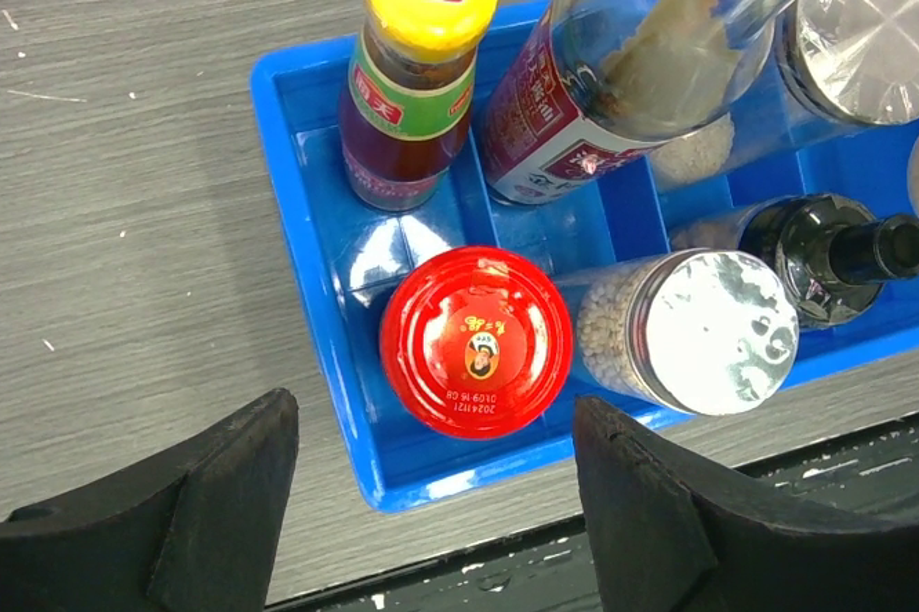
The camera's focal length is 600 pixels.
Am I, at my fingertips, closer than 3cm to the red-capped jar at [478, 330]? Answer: no
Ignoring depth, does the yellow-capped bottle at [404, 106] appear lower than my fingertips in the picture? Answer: No.
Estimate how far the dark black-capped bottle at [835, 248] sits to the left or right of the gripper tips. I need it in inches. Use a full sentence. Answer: The left/right gap between the gripper fingers and the dark black-capped bottle at [835, 248] measures 6.3in right.
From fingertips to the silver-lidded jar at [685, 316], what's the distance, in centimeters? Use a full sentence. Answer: The silver-lidded jar at [685, 316] sits 9.8cm from the gripper's fingertips.
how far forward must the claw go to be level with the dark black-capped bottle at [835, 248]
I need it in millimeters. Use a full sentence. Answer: The dark black-capped bottle at [835, 248] lies ahead of the gripper tips, along the gripper axis, by 95mm.
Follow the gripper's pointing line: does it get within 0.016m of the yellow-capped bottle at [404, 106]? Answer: no
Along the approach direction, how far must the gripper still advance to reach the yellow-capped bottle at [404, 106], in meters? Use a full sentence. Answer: Moving straight along its axis, the tool tip reaches the level of the yellow-capped bottle at [404, 106] after 0.087m.
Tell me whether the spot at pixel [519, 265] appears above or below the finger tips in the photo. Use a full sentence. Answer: The spot at pixel [519, 265] appears above the finger tips in the photo.
